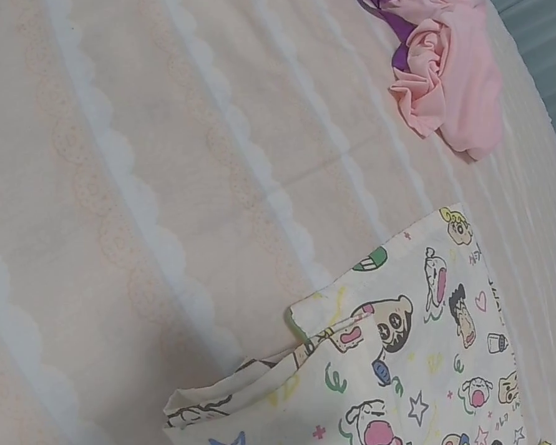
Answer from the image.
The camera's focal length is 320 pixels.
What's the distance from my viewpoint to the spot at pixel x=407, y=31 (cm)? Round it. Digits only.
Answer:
36
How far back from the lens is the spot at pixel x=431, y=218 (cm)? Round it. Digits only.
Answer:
28
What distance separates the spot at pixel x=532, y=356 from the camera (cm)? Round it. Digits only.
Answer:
35
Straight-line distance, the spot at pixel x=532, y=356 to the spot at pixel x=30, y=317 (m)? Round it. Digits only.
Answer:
0.55
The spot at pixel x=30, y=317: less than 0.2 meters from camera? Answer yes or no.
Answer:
yes
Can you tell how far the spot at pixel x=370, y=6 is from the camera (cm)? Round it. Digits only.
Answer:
35
